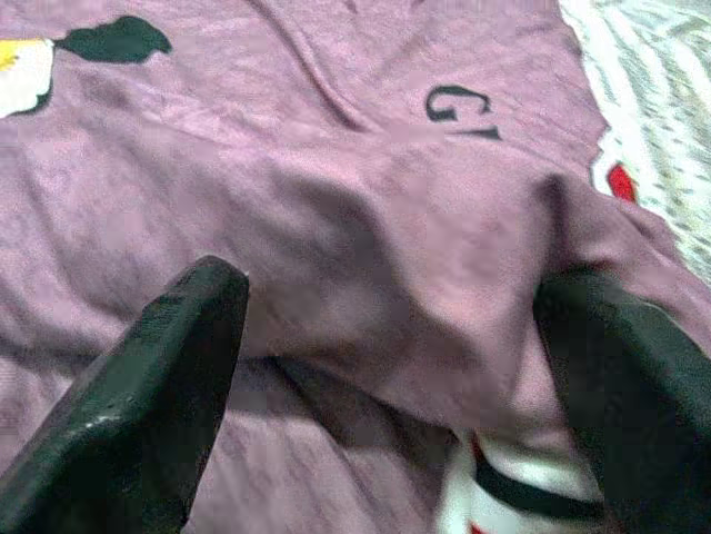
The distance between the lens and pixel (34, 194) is 15.3 cm.
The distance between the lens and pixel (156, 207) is 12.3 cm.
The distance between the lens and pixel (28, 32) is 37.6 cm.
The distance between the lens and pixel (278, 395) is 15.0 cm.
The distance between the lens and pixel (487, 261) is 9.2 cm.
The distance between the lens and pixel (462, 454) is 11.3 cm.
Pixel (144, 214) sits 12.5 cm from the camera.
